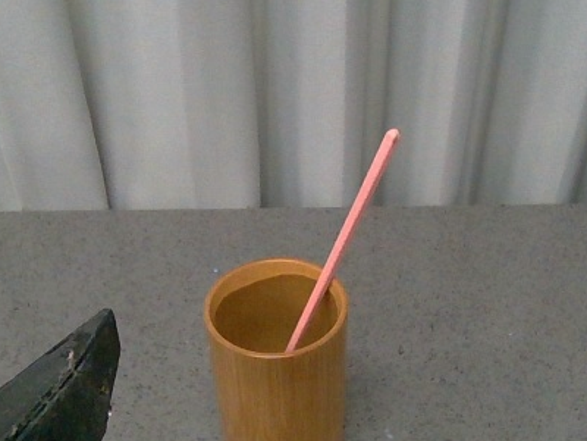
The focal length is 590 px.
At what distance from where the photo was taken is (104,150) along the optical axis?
2.105 feet

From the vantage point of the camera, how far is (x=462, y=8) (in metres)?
0.553

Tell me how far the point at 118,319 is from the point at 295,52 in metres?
0.308

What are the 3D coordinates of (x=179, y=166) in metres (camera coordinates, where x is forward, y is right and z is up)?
(0.626, -0.122, 0.058)

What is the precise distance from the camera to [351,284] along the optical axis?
543 mm

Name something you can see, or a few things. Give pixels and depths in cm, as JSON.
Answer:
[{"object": "holder", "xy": [279, 382], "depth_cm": 31.3}]

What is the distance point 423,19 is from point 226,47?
201 millimetres

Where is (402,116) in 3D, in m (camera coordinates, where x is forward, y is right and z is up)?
(0.641, 0.121, 0.115)

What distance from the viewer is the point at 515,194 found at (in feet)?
2.249

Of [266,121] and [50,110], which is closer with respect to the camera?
[50,110]

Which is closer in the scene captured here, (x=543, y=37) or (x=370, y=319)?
(x=370, y=319)

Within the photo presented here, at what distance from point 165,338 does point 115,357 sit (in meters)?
0.400

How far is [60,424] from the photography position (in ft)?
0.269

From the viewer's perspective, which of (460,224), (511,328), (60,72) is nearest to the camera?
(511,328)

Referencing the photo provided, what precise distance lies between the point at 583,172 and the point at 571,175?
43 mm

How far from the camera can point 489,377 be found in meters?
0.450

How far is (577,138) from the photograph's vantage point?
2.064ft

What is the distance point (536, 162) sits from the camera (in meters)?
0.654
